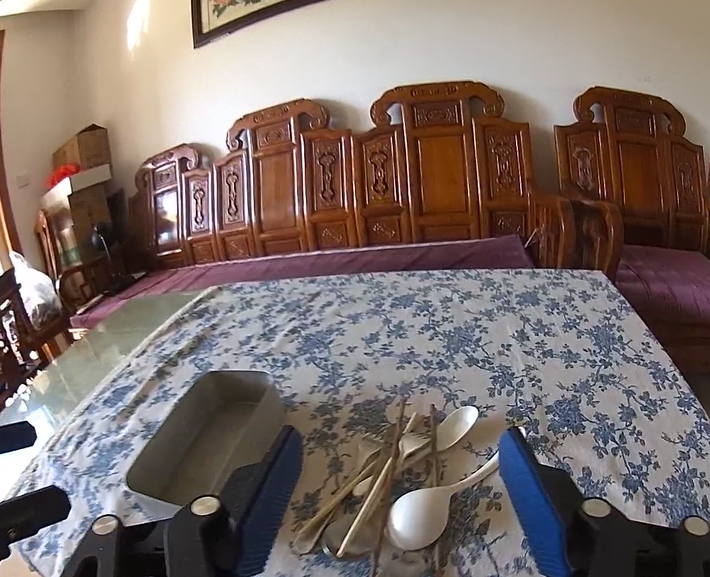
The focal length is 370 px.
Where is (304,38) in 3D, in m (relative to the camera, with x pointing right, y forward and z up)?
(-0.261, 1.375, 1.132)

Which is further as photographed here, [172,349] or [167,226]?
[167,226]

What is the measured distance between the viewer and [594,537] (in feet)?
0.174

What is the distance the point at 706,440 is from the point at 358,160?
1442 mm

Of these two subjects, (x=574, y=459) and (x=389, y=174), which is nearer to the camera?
(x=574, y=459)

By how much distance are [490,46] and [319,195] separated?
0.953 meters

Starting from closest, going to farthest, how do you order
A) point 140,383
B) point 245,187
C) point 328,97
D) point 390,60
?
point 140,383
point 390,60
point 328,97
point 245,187

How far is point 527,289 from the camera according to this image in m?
0.653

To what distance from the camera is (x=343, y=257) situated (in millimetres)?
1364

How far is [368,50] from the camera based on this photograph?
1.332m

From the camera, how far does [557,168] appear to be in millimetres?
1233

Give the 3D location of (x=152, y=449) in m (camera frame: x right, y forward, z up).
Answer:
(-0.237, 0.347, -0.171)

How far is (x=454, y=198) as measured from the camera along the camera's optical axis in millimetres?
1356

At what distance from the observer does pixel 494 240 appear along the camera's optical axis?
127.5cm

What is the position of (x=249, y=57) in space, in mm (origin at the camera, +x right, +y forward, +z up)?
(-528, 1468, 1115)

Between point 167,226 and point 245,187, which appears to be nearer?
point 245,187

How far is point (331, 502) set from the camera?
0.299 m

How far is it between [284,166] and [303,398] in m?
1.312

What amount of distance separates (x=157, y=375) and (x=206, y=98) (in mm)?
1569

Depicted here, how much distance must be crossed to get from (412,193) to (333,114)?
0.505 metres

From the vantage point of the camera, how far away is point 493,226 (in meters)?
1.329

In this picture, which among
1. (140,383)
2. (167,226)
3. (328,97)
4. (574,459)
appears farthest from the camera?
(167,226)

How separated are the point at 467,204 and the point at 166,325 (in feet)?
3.638
